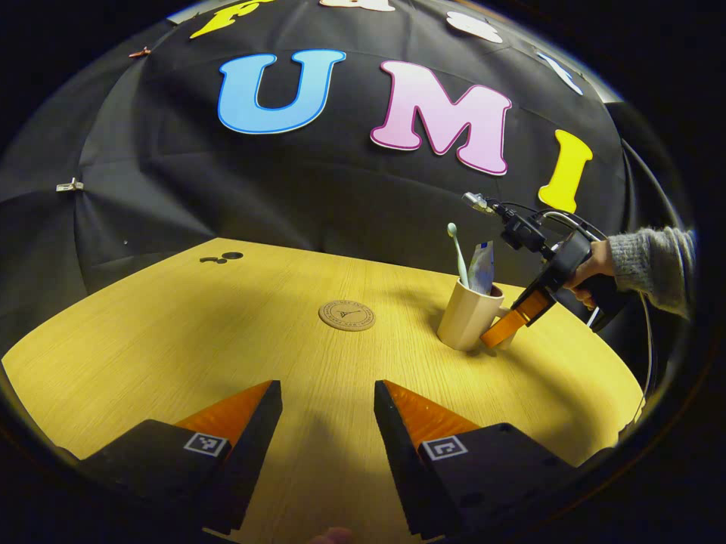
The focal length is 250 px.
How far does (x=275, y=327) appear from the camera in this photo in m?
0.313

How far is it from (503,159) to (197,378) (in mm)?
772

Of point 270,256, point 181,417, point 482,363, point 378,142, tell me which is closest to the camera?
point 181,417

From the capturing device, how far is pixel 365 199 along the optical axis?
0.562 m

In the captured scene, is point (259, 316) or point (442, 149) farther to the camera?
point (442, 149)

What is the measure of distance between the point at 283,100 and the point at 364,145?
23.5 cm

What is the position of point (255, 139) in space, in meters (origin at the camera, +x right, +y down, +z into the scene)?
(-0.244, -0.368, 0.459)

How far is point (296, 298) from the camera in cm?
40.2

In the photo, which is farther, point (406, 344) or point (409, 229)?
point (409, 229)

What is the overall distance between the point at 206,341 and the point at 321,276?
0.293m

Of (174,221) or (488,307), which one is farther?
(174,221)

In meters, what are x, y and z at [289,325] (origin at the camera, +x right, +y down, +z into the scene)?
(-0.104, 0.086, 0.325)

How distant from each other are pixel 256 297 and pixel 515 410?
1.434 ft

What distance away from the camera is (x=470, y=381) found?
261 mm

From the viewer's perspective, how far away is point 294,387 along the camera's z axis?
8.62 inches

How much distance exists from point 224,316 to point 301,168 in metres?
0.417

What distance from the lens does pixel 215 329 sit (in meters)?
0.275

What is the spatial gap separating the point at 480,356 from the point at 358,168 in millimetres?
497

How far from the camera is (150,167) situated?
1.407 feet

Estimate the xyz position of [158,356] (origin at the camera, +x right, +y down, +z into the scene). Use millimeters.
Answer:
(-237, 113, 192)

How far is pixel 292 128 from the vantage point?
451 millimetres

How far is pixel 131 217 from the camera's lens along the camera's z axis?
44.0cm

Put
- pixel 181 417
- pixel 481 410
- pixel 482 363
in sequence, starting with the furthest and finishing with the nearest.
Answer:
pixel 482 363 > pixel 481 410 > pixel 181 417
